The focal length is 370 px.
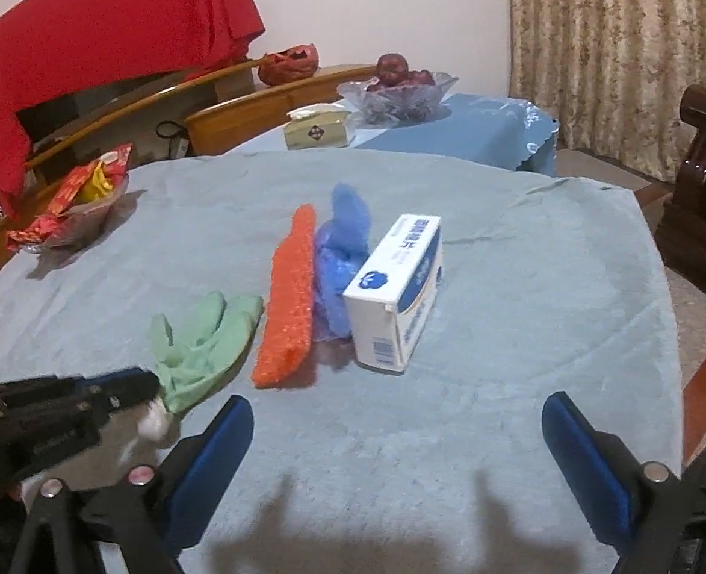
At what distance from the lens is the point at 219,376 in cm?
24.2

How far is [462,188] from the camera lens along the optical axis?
417mm

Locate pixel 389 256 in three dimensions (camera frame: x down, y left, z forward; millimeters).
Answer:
(-19, -22, 229)

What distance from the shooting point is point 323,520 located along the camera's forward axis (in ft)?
0.533

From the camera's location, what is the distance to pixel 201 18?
996mm

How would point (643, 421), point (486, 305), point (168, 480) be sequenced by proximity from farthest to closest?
point (486, 305) → point (643, 421) → point (168, 480)

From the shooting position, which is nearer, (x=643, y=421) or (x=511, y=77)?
(x=643, y=421)

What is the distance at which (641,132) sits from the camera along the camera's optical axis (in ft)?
4.714

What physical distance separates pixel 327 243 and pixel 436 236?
0.077 metres

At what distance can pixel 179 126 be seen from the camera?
1.438 m

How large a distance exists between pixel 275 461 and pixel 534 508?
0.470 ft

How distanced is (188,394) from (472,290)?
22.3 cm

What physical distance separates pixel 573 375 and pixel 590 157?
2158 millimetres

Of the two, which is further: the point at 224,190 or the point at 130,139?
the point at 130,139

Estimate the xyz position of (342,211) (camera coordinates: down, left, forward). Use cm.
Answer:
(-4.5, 0.7, 21.9)

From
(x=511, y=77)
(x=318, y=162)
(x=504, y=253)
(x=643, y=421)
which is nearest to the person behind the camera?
(x=643, y=421)

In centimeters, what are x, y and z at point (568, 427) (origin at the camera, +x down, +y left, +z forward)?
(4.1, -6.1, 8.8)

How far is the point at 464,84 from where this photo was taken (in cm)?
201.6

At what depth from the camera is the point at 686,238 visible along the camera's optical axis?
0.817 meters

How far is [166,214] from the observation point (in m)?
0.548

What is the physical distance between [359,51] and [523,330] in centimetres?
190.2

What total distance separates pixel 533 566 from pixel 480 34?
2.556 m

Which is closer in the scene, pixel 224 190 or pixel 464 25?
pixel 224 190
